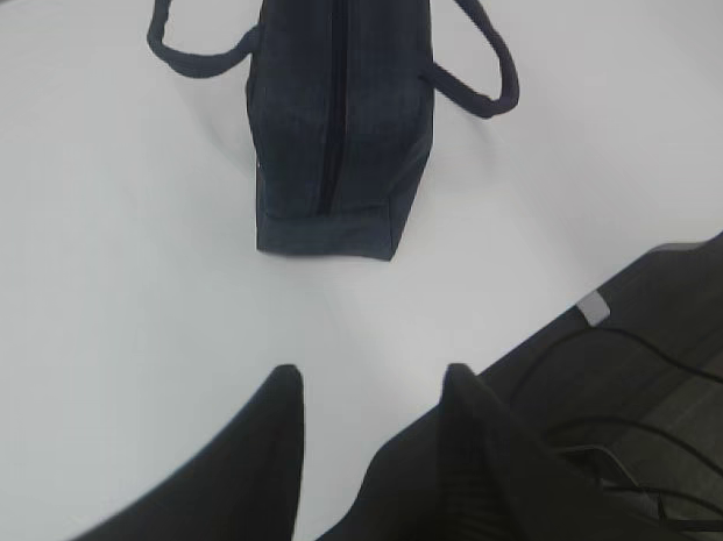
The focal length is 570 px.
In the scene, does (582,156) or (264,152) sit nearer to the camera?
(264,152)

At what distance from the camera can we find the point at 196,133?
1.797ft

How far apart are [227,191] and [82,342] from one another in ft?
0.583

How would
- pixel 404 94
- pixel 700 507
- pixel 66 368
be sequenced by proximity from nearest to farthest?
pixel 404 94 < pixel 66 368 < pixel 700 507

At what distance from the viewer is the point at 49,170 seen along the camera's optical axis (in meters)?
0.527

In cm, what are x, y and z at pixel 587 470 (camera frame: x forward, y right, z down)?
(107.9, 41.7, 37.0)

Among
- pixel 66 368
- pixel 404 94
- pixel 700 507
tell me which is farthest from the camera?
pixel 700 507

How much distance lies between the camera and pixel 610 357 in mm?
1228

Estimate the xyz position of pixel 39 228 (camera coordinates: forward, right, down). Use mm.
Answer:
(508, -284, -37)

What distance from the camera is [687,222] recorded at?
543 millimetres

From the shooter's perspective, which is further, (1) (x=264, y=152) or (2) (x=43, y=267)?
(2) (x=43, y=267)

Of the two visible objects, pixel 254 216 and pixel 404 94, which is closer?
pixel 404 94

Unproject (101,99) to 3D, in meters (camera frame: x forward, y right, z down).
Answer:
(0.554, -0.251, -0.166)

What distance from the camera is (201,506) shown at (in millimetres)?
72

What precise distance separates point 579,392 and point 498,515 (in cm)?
122.2

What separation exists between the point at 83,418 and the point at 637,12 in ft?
2.221

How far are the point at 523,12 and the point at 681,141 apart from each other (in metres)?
0.213

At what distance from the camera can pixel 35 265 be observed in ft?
1.628

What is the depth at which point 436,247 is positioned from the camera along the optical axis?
0.521 m

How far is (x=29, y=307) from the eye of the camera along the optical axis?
484 mm

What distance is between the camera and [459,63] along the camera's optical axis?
59.0 centimetres

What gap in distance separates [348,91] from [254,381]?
24.7 cm

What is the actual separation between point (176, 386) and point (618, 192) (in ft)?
1.436
